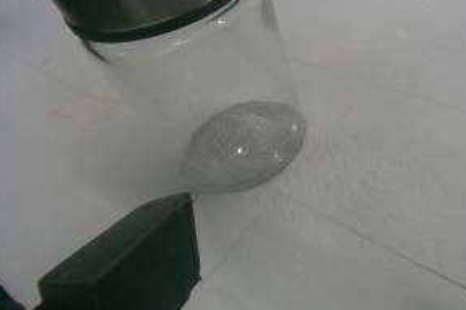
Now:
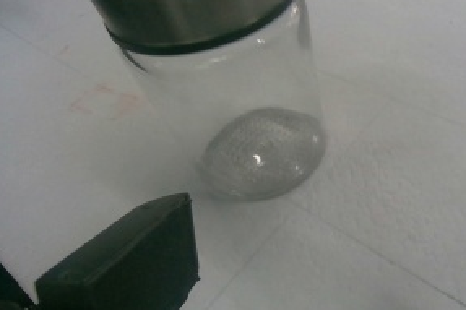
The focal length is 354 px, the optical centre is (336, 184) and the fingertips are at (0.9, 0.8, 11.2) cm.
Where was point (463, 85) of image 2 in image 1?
[441, 64]
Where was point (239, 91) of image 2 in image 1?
[206, 77]
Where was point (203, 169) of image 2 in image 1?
[184, 164]
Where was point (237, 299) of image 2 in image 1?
[220, 288]
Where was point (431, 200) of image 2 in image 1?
[411, 178]
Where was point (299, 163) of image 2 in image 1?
[278, 151]
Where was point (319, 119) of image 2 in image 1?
[295, 106]
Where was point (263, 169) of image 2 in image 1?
[243, 160]
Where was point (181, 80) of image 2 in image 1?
[146, 68]
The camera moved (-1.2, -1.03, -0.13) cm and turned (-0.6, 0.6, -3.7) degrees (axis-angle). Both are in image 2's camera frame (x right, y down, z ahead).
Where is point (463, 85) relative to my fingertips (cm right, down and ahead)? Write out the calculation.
Match in image 1: (441, 64)
Lens distortion: small
Without the rotation = (441, 64) rotated by (0.6, -0.6, 3.7) degrees = (445, 67)
Parallax in x = 445 − 463 = -18 px
Pixels from centre = 445 − 336 = 109 px
Depth = (focal length × move right − pixels from centre × move ahead) ÷ parallax = (354 × (-1.2) − 109 × (-0.13)) ÷ (-18) = (-424.8 − (-14.17)) ÷ (-18) = -410.63 ÷ (-18) = 22.8 cm
Right of the camera = (x − centre x) × depth ÷ focal length = (463 − 336) × 22.8 ÷ 354 = 8.2 cm
Down from the camera = (y − centre y) × depth ÷ focal length = (85 − 184) × 22.8 ÷ 354 = -6.4 cm
Offset = (right, down, depth) − fingertips = (8.2, -6.4, 22.8) − (0.9, 0.8, 11.2) = (7.3, -7.2, 11.6) cm
Between the fingers? no
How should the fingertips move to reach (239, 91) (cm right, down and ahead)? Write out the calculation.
Match in image 1: (206, 77)
Lens distortion: small
Without the rotation = (206, 77) rotated by (0.6, -0.6, 3.7) degrees = (209, 64)
Parallax in x = 209 − 239 = -30 px
Pixels from centre = 209 − 336 = -127 px
Depth = (focal length × move right − pixels from centre × move ahead) ÷ parallax = (354 × (-1.2) − (-127) × (-0.13)) ÷ (-30) = (-424.8 − 16.51) ÷ (-30) = -441.31 ÷ (-30) = 14.7 cm
Right of the camera = (x − centre x) × depth ÷ focal length = (239 − 336) × 14.7 ÷ 354 = -4.0 cm
Down from the camera = (y − centre y) × depth ÷ focal length = (91 − 184) × 14.7 ÷ 354 = -3.9 cm
Offset = (right, down, depth) − fingertips = (-4.0, -3.9, 14.7) − (0.9, 0.8, 11.2) = (-4.9, -4.7, 3.5) cm
Between the fingers? no
